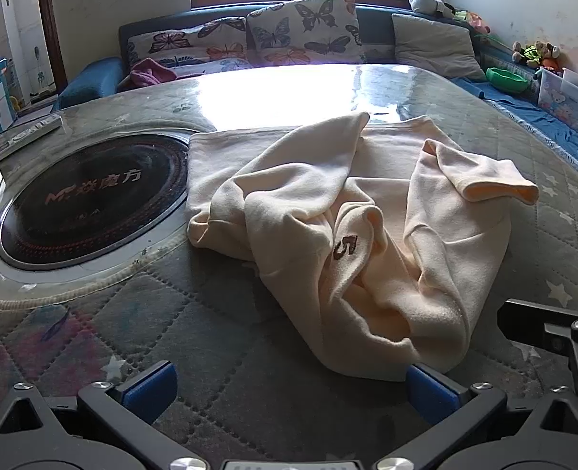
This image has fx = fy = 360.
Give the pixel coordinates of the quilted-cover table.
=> column 204, row 339
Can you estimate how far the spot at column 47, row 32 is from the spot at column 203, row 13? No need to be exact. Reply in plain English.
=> It's about 35 inches.
